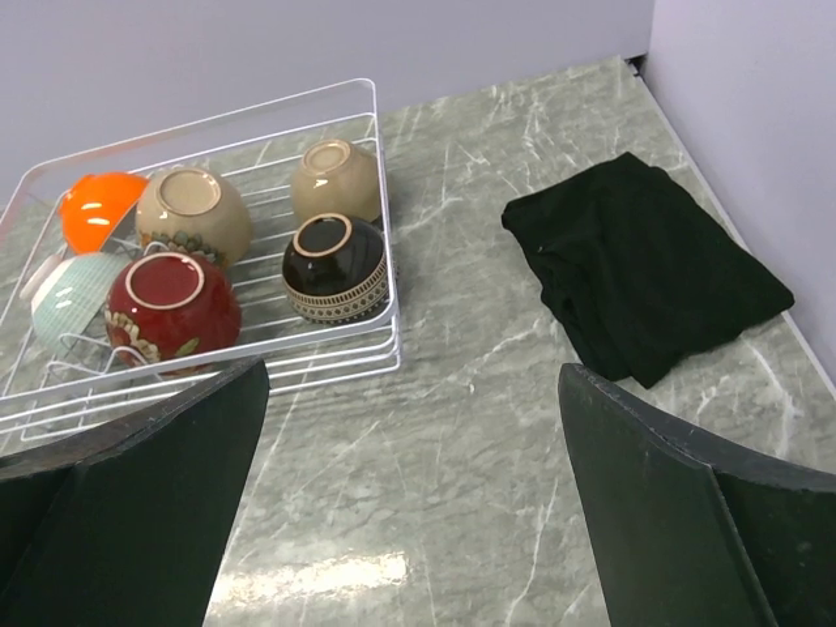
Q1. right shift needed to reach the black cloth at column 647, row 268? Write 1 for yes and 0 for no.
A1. 1

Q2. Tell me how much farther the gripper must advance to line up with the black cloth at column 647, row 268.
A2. 8.8 in.

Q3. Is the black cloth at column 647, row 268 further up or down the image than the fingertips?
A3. Up.

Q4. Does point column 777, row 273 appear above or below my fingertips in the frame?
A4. Above.

